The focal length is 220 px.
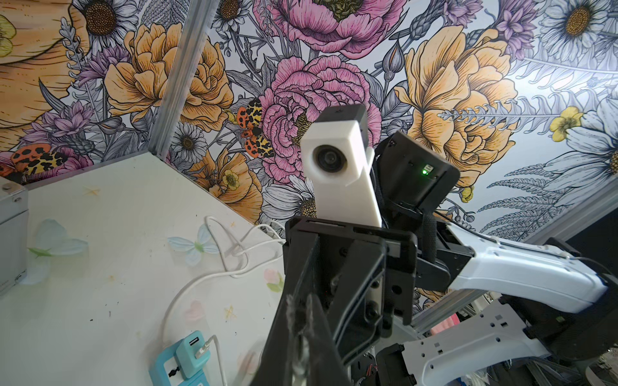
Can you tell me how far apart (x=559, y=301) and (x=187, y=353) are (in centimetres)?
48.1

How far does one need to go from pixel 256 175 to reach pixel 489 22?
65.3 centimetres

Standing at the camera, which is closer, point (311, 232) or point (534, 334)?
point (311, 232)

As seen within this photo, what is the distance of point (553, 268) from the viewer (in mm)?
259

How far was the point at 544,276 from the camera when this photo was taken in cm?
25.9

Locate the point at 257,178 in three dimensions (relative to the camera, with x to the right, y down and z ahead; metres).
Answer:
(-0.140, -0.026, 0.683)

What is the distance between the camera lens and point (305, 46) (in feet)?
1.75

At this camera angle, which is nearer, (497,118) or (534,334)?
(534,334)

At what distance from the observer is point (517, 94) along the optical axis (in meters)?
0.49

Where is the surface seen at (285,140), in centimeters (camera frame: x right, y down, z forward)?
(-5.0, -12.5, 62.5)

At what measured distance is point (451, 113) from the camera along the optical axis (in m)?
0.53

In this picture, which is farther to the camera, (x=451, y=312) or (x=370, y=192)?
(x=451, y=312)

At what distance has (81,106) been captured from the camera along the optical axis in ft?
1.39

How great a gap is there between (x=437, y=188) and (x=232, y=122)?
0.57 metres

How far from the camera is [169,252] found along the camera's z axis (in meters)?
0.46

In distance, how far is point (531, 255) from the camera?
0.26 metres

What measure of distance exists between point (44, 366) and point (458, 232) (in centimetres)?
53.0
